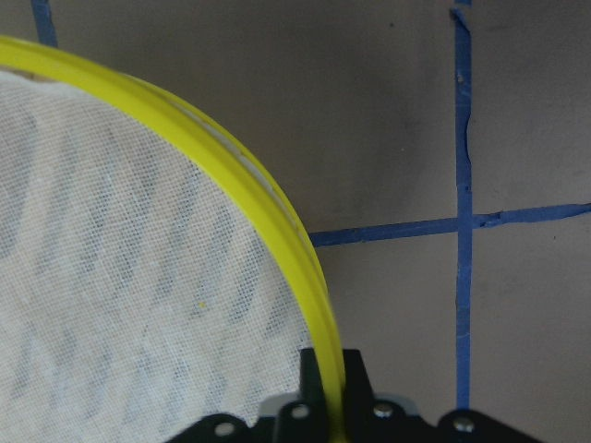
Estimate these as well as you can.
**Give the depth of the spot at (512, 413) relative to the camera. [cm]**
32

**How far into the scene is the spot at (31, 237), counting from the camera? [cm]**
15

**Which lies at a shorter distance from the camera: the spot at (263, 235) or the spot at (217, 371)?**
spot at (263, 235)

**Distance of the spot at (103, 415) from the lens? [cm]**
16

